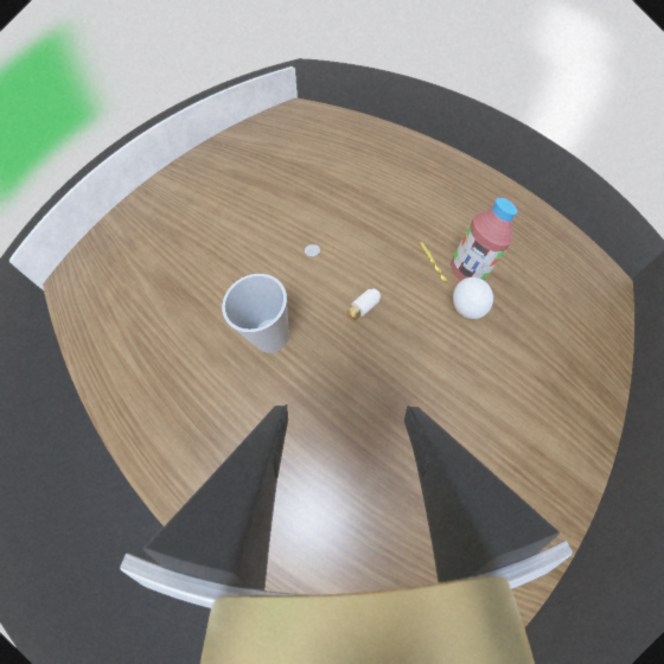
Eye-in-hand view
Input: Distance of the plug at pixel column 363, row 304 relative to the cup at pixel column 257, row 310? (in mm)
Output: 132
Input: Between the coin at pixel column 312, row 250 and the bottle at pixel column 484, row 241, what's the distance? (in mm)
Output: 246
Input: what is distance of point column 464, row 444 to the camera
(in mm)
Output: 294
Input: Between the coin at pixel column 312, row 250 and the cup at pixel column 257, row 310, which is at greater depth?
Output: coin
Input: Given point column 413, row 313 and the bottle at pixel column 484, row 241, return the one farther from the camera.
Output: point column 413, row 313
